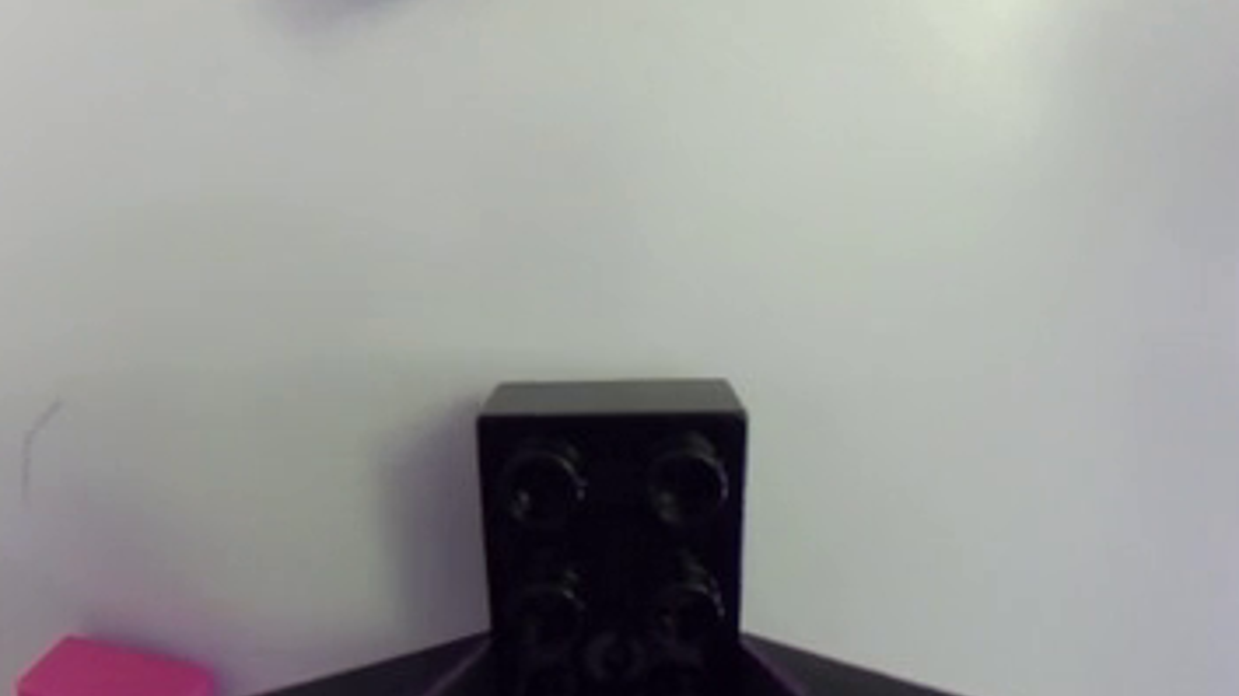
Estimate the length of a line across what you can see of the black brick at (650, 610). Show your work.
True size ≈ 3.2 cm
Endpoints: (491, 610), (740, 610)
Size in the image = 740 - 491 = 249 px
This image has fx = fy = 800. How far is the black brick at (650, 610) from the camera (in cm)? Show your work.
Distance from the camera = focal length × true size / size in the image = 800 × 3.2 / 249 = 10.3 cm
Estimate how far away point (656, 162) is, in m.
0.109
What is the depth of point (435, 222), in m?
0.109
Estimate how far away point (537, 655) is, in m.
0.101
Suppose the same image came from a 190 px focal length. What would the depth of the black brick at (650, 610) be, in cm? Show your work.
Distance from the camera = focal length × true size / size in the image = 190 × 3.2 / 249 = 2.4 cm
